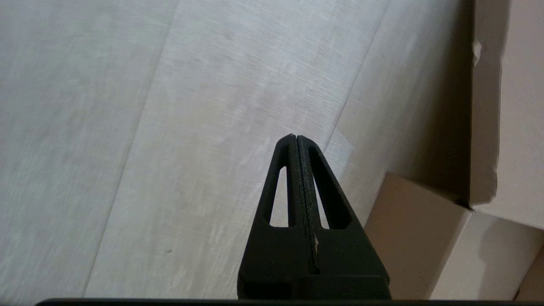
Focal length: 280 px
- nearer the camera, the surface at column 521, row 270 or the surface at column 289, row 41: surface at column 289, row 41
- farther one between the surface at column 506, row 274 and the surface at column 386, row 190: surface at column 506, row 274
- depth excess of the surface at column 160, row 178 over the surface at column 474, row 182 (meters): 0.06
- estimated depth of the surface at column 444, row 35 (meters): 0.32
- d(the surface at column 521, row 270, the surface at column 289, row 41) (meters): 0.50
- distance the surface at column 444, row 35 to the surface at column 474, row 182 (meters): 0.19
